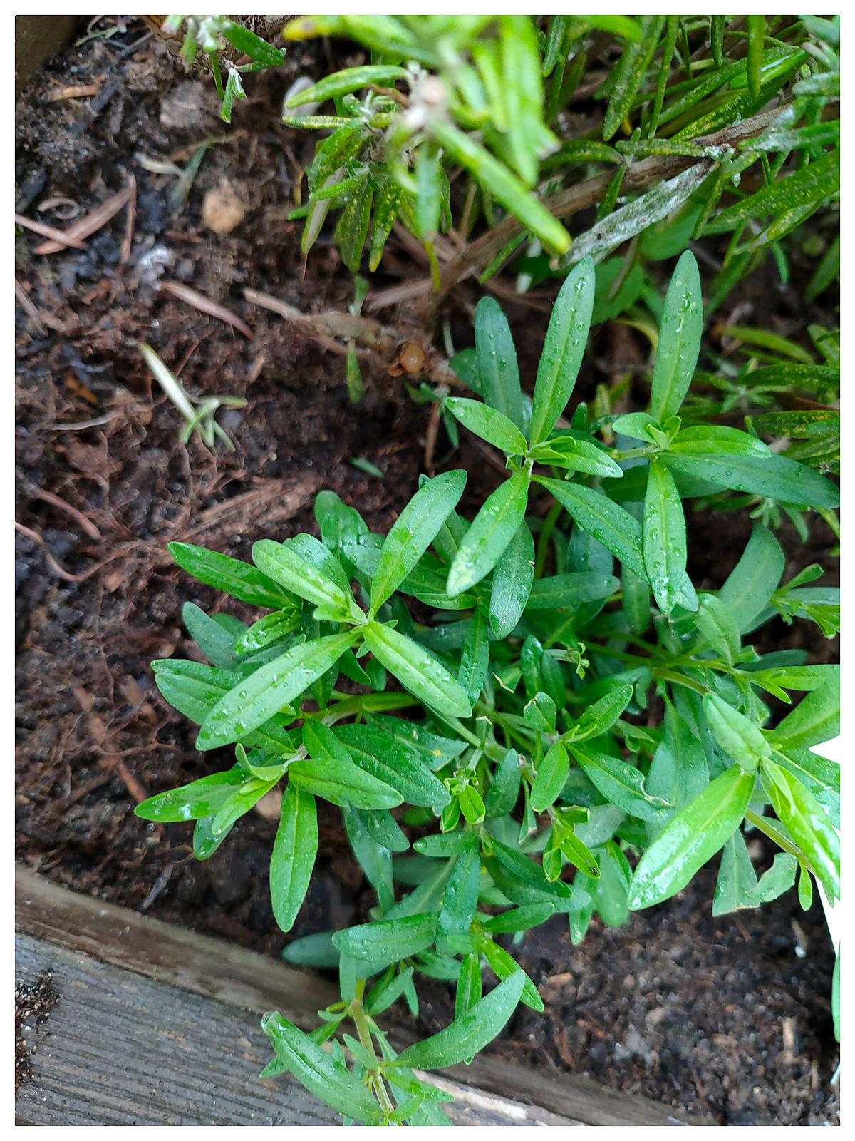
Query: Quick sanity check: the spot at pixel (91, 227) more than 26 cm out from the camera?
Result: no
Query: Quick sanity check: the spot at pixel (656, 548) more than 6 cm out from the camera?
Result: yes
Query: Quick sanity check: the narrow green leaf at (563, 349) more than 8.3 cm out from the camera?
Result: yes
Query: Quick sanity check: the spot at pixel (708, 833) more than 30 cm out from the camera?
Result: no
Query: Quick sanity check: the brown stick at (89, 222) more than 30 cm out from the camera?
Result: no
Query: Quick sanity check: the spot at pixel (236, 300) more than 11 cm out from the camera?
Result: yes
